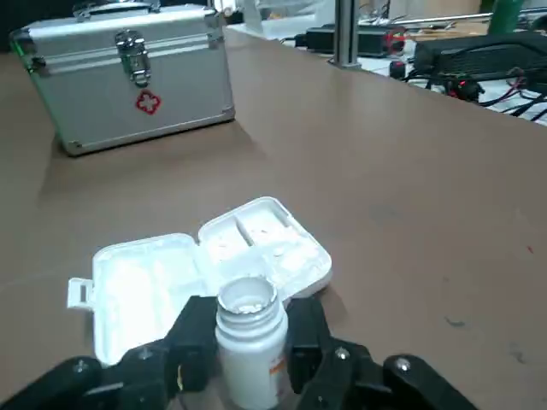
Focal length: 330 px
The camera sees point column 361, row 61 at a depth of 0.82 meters.
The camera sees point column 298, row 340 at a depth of 0.11 meters.
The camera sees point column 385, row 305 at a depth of 0.22 meters.
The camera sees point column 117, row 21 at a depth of 0.40 meters.
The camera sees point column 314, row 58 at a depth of 0.85 meters.
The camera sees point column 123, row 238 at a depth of 0.31 meters.
